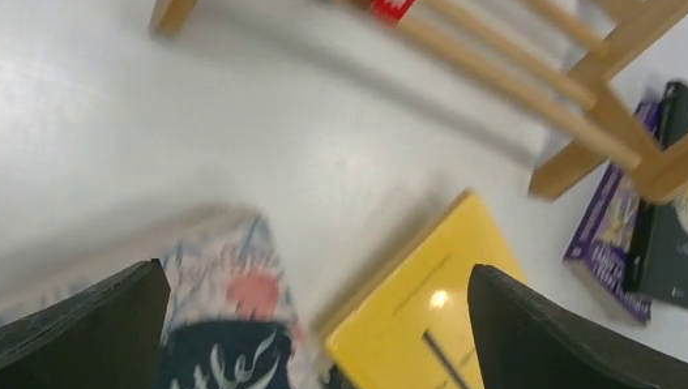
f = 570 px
**Question:** Need depth of the point at [105, 60] from the camera.
**Answer:** It's 29.4 centimetres away.

**Question:** Need depth of the point at [227, 273] from the camera.
**Answer:** It's 28.1 centimetres away.

**Question:** Need depth of the point at [278, 67] from the camera.
**Answer:** It's 35.1 centimetres away.

**Question:** Need depth of the point at [209, 375] from the camera.
**Answer:** It's 28.4 centimetres away.

**Question:** Need depth of the point at [112, 379] from the camera.
**Answer:** It's 11.2 centimetres away.

